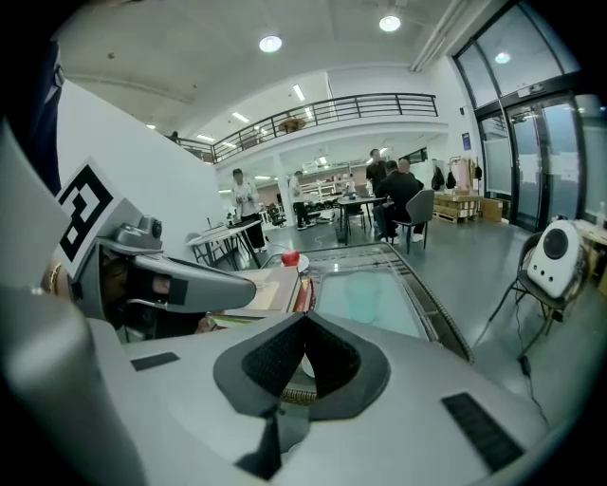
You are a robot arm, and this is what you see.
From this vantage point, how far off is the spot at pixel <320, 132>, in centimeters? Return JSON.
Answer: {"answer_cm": 335.4}
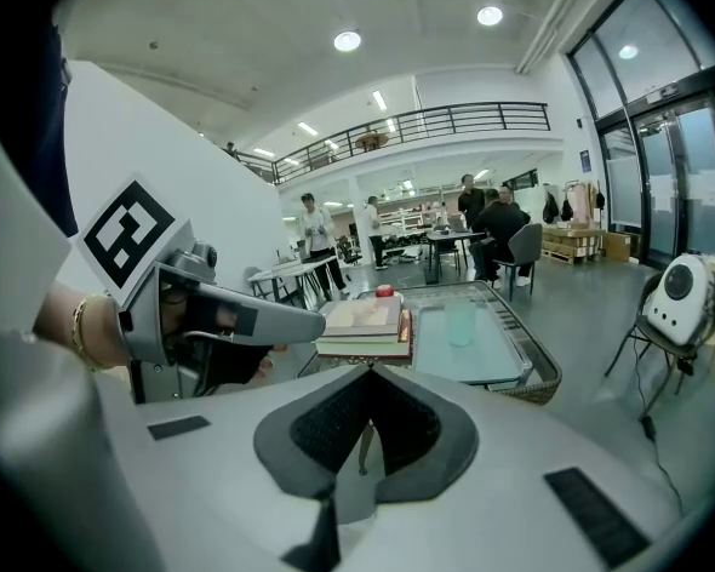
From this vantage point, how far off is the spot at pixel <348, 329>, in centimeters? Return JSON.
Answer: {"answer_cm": 43.5}
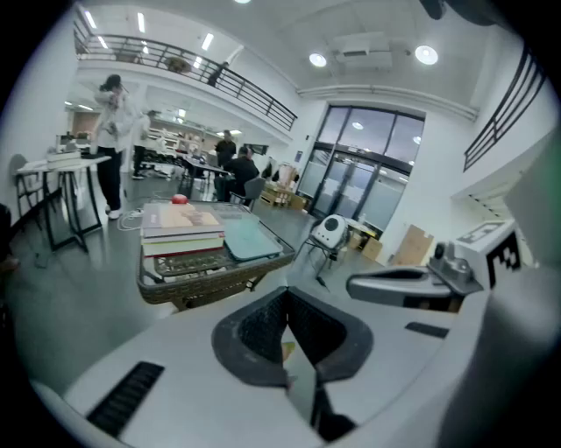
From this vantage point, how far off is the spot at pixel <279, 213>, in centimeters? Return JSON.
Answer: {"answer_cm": 354.0}
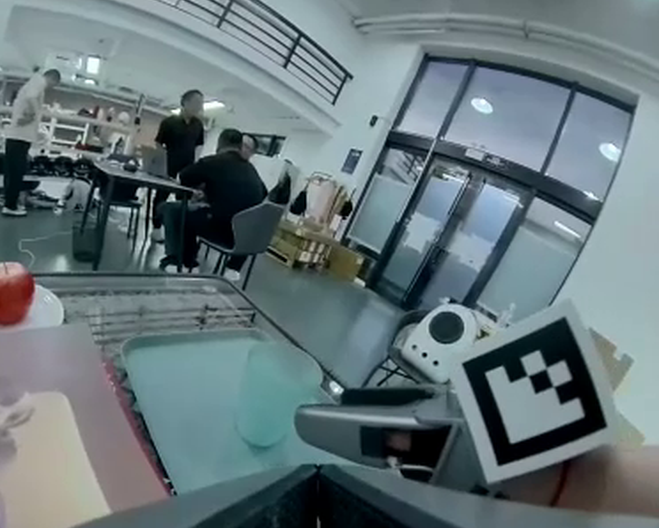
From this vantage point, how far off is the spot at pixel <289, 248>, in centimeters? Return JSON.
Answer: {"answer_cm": 376.7}
